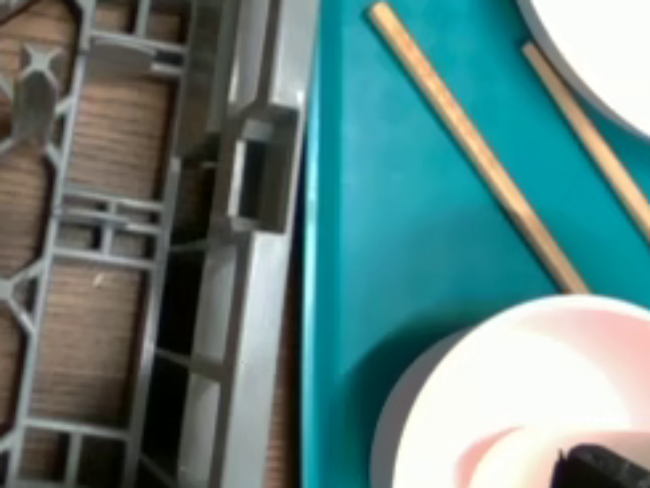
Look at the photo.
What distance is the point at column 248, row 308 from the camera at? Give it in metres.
0.192 metres

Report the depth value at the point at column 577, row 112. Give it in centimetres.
33.8 centimetres

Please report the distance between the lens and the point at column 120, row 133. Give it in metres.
0.280 metres

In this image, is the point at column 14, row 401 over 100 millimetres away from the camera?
yes

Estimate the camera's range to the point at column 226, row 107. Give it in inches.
9.0 inches

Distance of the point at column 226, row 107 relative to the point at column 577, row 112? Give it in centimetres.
15.9 centimetres

